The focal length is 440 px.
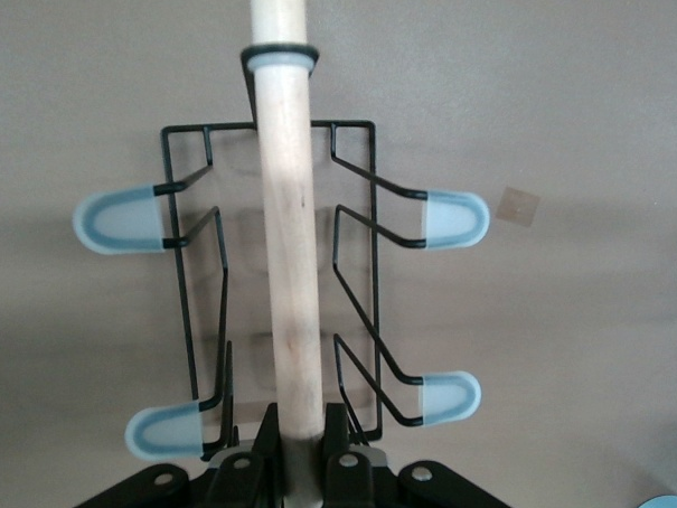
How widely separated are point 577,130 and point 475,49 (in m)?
0.097

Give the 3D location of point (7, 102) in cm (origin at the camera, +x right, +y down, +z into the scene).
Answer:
(-19.5, -8.9, 25.4)

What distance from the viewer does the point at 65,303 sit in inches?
11.20

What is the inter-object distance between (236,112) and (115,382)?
0.205m

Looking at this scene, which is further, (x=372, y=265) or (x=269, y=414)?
(x=372, y=265)

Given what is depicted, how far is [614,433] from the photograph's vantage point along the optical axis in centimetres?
38.3

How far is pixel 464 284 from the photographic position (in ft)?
1.072

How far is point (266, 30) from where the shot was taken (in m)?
0.109

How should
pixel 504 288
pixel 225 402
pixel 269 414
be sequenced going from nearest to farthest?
1. pixel 269 414
2. pixel 225 402
3. pixel 504 288

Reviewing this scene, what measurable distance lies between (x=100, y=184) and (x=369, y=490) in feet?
0.830

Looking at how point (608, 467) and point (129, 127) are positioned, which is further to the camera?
point (608, 467)

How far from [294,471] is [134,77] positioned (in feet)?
0.799

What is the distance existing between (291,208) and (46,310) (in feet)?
0.826

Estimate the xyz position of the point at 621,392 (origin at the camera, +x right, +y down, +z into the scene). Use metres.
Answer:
(0.247, 0.121, 0.374)

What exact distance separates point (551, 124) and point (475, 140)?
5.8 centimetres

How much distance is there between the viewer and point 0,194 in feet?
0.866

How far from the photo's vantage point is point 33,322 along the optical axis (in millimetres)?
284

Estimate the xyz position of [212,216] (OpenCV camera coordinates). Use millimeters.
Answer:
(-82, -24, 280)

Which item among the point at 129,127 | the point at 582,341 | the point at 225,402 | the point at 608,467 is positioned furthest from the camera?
the point at 608,467

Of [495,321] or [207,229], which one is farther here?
[495,321]

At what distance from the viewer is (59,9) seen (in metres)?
0.248

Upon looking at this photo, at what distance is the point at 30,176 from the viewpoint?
0.868 ft

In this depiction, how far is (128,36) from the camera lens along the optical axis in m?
0.256
